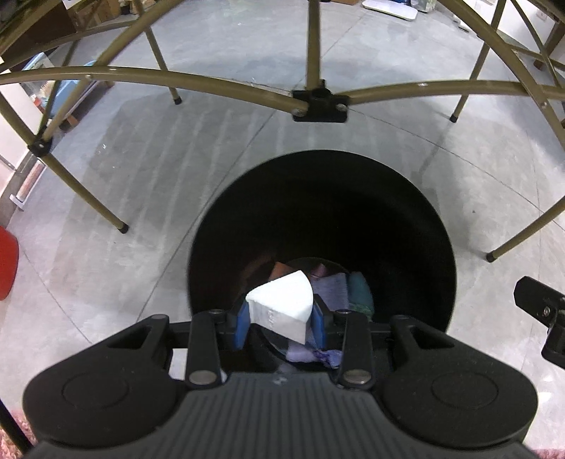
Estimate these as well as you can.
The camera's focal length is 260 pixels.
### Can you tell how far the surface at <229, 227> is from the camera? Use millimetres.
252 millimetres

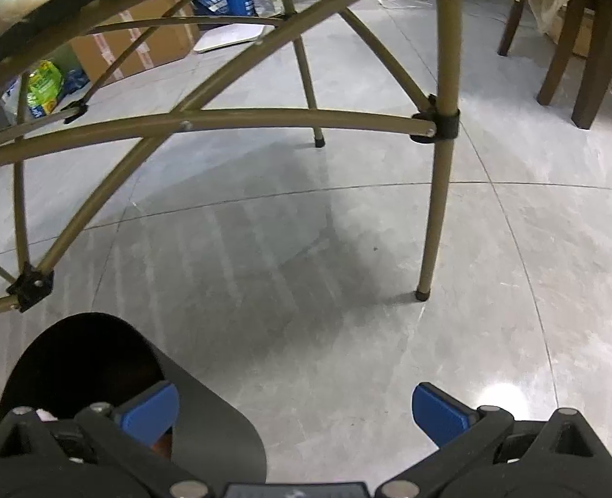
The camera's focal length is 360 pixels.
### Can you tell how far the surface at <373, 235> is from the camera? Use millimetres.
618 millimetres

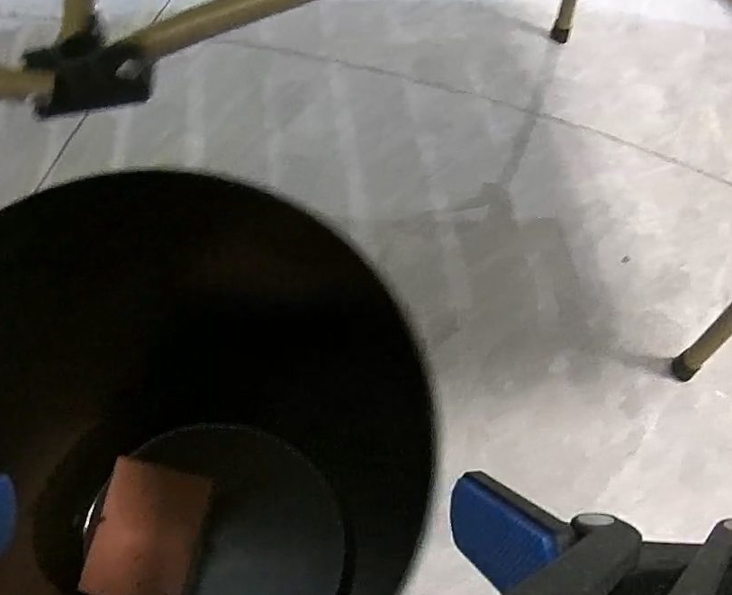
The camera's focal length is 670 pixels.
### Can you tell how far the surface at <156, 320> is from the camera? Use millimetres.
342 millimetres

